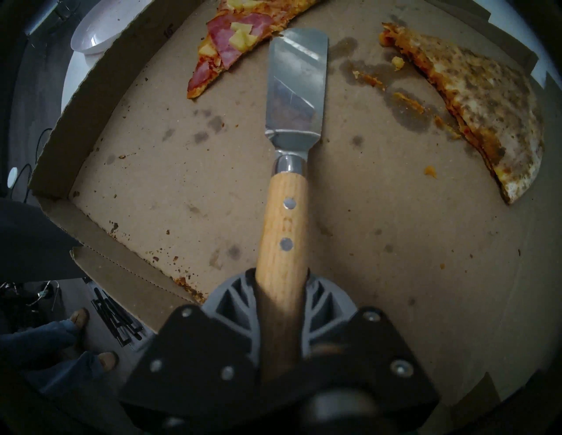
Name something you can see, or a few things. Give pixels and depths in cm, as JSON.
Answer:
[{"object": "spatula", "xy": [292, 120], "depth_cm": 15.0}]

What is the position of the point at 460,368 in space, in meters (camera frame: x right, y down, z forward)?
(0.148, 0.127, 0.130)

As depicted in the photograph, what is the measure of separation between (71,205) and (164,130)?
120 mm

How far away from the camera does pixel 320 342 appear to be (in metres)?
0.066

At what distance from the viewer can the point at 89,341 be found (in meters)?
0.861

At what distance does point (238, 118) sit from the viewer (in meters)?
0.178

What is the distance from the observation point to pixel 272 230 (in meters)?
0.100

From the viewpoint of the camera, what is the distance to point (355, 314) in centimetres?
7.6

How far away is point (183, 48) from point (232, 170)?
15.6 cm

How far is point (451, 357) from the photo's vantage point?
0.133 meters

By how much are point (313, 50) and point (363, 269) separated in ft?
0.600

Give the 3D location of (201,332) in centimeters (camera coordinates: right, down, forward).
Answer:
(-2.5, 4.0, 6.7)

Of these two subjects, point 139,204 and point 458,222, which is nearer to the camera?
point 458,222

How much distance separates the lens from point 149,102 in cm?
19.0

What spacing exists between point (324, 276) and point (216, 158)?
0.127 m

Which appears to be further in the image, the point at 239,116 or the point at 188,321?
the point at 239,116

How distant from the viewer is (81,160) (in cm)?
18.6

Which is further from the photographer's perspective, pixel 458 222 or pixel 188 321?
pixel 458 222
